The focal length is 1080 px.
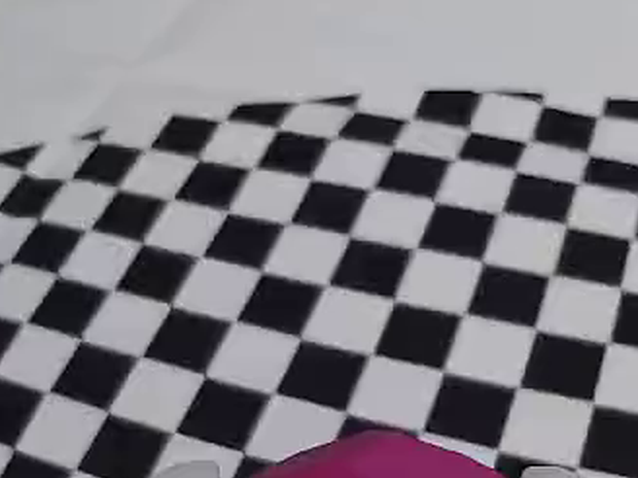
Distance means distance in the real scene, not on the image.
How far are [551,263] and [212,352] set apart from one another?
0.100 metres

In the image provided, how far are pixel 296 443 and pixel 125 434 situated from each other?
4.7 cm

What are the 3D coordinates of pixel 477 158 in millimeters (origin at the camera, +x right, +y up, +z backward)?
(51, 26, -343)

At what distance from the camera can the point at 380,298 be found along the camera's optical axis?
0.304 m

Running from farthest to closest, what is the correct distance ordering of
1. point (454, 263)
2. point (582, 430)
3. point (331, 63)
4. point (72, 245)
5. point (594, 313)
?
point (331, 63) → point (72, 245) → point (454, 263) → point (594, 313) → point (582, 430)

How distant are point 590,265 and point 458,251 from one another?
0.128 feet

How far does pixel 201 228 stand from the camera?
0.334 meters

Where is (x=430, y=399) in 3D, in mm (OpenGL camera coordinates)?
(29, -42, -276)

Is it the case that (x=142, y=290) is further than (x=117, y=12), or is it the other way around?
(x=117, y=12)

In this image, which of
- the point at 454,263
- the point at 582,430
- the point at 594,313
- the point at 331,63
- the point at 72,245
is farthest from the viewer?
the point at 331,63

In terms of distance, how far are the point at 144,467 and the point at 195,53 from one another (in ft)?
0.621

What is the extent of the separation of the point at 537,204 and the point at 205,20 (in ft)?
0.562

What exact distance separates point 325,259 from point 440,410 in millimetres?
65

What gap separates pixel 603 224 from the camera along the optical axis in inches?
12.38

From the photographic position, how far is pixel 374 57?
39.2cm

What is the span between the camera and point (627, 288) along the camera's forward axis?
0.295m

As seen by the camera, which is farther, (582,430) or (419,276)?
(419,276)

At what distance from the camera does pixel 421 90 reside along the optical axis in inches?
14.74

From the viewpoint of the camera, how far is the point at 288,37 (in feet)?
1.333

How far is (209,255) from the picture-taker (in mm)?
324

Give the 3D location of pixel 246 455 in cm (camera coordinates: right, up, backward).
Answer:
(-1.9, -5.5, -26.9)

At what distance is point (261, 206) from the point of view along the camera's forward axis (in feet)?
1.106
